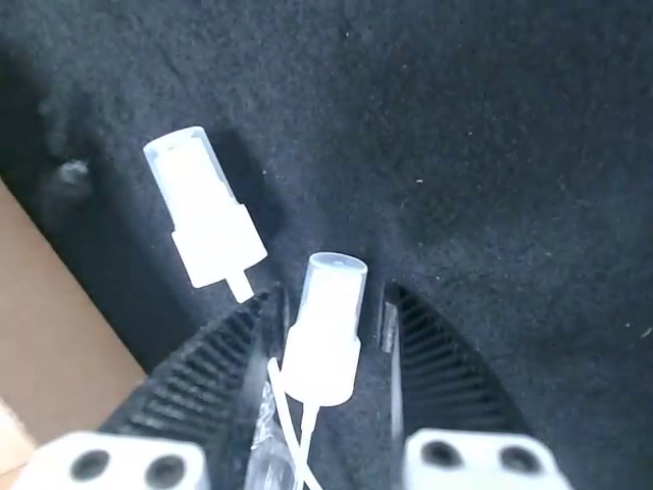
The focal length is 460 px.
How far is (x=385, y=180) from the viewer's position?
13.2cm

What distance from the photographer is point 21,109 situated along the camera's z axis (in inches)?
5.51

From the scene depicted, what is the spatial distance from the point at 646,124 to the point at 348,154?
78 millimetres

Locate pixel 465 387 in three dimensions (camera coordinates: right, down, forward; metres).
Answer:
(0.029, 0.030, 0.094)

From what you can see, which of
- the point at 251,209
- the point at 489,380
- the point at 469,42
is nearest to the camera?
the point at 489,380

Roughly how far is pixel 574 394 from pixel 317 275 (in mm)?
91

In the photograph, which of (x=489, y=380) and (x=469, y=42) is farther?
(x=469, y=42)

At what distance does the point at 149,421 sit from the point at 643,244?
13.3cm

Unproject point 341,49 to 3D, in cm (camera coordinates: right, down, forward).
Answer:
(0.6, -5.1, 12.4)

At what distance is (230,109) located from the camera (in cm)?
13.2

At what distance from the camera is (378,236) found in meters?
0.137

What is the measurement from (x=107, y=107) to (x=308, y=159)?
0.061 meters

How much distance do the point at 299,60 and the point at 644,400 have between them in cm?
14.6

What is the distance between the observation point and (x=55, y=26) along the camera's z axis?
0.132 m

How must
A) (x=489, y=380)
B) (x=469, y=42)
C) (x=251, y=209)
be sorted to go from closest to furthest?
(x=489, y=380) < (x=469, y=42) < (x=251, y=209)

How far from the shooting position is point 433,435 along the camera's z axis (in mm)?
79

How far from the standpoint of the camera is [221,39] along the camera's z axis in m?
0.127

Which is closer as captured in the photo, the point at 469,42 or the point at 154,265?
the point at 469,42

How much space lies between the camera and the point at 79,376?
5.23 inches

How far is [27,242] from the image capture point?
0.141 m

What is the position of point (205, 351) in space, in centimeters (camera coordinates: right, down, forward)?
(-2.6, 2.6, 10.5)

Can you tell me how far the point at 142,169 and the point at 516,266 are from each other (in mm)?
115
